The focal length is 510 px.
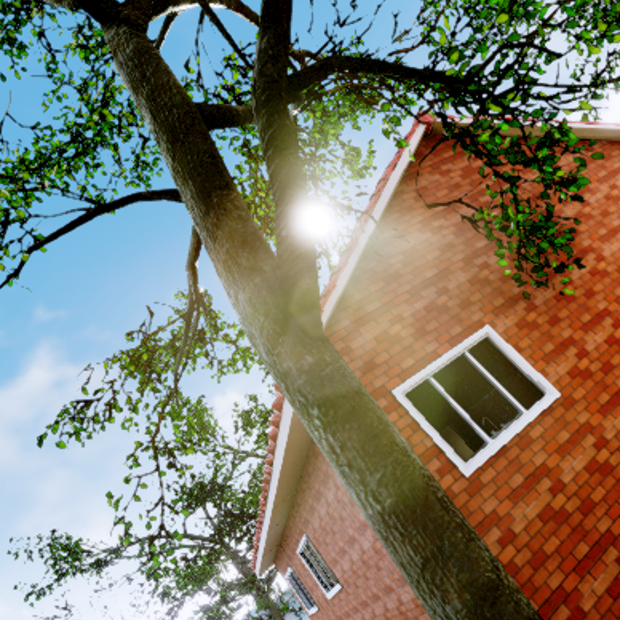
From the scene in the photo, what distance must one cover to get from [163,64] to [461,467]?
553 cm

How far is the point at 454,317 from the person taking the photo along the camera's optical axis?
7591 millimetres

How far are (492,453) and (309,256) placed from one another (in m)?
3.92

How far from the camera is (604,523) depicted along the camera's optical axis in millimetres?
5978

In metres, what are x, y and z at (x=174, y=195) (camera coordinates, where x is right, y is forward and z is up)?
(-1.85, 7.16, 1.57)

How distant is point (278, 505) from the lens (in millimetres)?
10605

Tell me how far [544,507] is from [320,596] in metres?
9.48

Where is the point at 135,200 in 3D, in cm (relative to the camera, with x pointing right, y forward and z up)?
(-247, 737, 154)

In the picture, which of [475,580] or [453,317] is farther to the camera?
[453,317]

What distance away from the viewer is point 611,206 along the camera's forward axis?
9.64 metres

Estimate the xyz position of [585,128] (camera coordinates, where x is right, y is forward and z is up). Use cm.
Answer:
(579, 1066, 379)

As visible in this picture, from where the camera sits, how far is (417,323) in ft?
24.4

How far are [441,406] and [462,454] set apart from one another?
8.45 meters

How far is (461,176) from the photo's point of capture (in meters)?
9.62

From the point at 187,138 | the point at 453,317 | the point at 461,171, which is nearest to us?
the point at 187,138

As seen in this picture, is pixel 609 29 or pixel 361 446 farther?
pixel 609 29

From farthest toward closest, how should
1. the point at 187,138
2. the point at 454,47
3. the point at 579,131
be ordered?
the point at 579,131, the point at 454,47, the point at 187,138

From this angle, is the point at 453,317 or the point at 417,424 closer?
the point at 417,424

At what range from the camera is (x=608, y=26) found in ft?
20.3

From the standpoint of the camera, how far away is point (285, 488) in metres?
9.77

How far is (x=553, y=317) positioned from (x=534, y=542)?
11.5ft

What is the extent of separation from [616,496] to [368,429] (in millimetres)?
4553

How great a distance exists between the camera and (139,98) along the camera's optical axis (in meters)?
4.96
